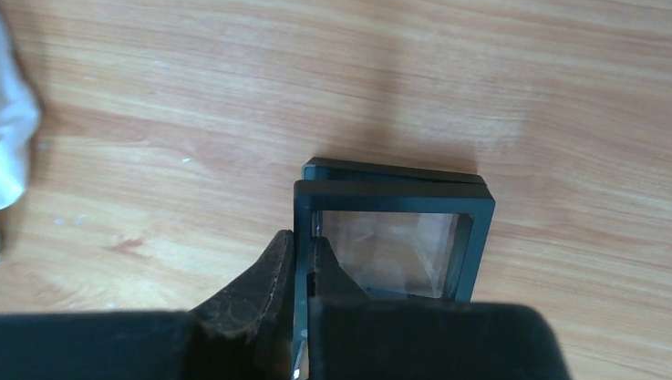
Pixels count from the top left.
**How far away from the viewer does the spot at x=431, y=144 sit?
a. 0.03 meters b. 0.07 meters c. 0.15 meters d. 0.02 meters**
c.

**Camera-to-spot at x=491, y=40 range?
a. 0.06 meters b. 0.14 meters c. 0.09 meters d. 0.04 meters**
b.

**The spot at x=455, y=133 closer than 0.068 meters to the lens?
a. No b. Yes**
a.

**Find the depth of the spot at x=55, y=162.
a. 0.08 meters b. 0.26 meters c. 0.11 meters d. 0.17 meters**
d.

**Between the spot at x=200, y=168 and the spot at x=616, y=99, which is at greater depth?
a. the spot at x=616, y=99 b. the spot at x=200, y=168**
b.

